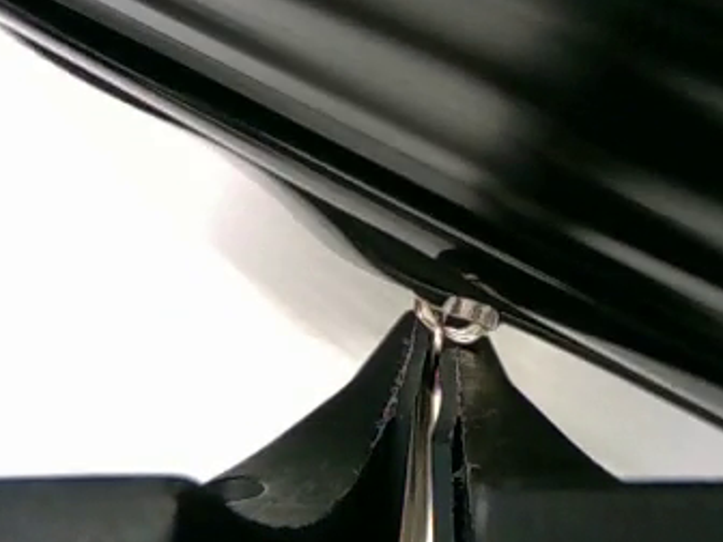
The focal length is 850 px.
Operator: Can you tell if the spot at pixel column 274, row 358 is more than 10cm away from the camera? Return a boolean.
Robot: true
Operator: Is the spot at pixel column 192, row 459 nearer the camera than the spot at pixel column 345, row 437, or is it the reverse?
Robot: the spot at pixel column 345, row 437
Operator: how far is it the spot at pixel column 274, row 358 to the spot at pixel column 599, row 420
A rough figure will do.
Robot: 9cm
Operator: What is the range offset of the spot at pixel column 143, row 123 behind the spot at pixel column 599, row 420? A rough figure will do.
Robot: 5cm
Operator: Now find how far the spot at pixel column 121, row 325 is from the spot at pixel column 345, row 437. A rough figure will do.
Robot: 18cm
